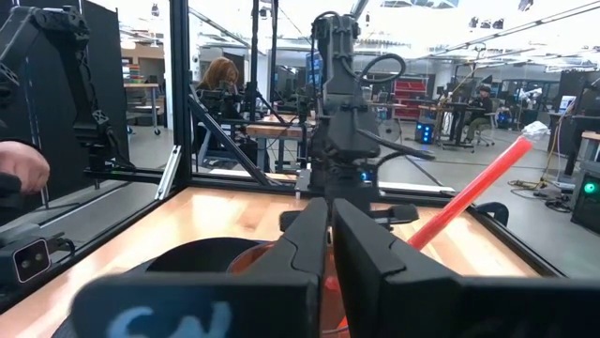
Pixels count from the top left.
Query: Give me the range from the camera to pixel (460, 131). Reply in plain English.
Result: Pixel (460, 131) lies at roughly 4956 millimeters from the camera.
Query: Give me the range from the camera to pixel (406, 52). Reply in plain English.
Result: Pixel (406, 52) lies at roughly 4790 millimeters from the camera.
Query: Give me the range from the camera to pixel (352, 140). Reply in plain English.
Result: Pixel (352, 140) lies at roughly 376 millimeters from the camera.
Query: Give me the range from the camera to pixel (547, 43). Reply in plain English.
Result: Pixel (547, 43) lies at roughly 4480 millimeters from the camera.
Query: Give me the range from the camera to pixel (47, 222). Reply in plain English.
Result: Pixel (47, 222) lies at roughly 2095 millimeters from the camera.
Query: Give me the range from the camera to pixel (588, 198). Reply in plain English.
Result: Pixel (588, 198) lies at roughly 2774 millimeters from the camera.
